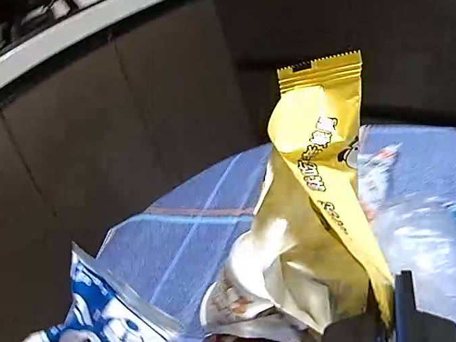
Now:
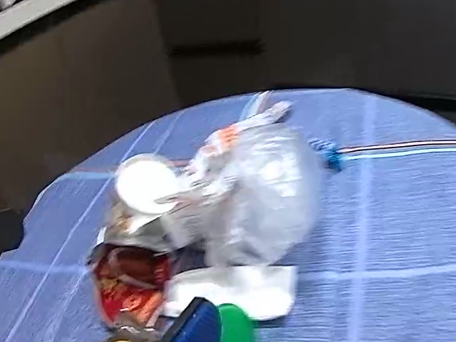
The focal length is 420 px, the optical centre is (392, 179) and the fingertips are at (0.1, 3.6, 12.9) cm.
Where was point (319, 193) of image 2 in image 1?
out of view
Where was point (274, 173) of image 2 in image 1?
[427, 264]
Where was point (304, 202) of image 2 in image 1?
out of view
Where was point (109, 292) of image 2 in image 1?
out of view
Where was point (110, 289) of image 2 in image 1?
out of view
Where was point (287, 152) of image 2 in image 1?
[438, 241]
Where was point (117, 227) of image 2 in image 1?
[230, 310]
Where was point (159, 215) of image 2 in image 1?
[285, 303]
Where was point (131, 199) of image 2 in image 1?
[248, 283]
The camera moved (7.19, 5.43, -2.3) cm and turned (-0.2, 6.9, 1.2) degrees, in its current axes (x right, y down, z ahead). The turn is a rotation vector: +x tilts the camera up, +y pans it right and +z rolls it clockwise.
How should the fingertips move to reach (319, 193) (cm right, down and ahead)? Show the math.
Same point in image 1: out of view, so can't triangulate
Depth ≈ 30.1 cm
Right of the camera = (x - centre x) · depth / focal length = (319 - 392) · 30.1 / 420 = -5.2 cm
Down from the camera = (y - centre y) · depth / focal length = (193 - 179) · 30.1 / 420 = 1.0 cm
From the fingertips = (right, down, depth) - fingertips = (-5.2, 1.0, 30.1) - (0.1, 3.6, 12.9) = (-5.3, -2.6, 17.2) cm
Between the fingers? no
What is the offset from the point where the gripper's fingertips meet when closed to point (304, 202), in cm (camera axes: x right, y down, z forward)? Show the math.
Same point in image 1: out of view, so can't triangulate
Depth ≈ 27.5 cm
Right of the camera = (x - centre x) · depth / focal length = (304 - 392) · 27.5 / 420 = -5.8 cm
Down from the camera = (y - centre y) · depth / focal length = (202 - 179) · 27.5 / 420 = 1.5 cm
From the fingertips = (right, down, depth) - fingertips = (-5.8, 1.5, 27.5) - (0.1, 3.6, 12.9) = (-5.9, -2.1, 14.6) cm
Between the fingers? no
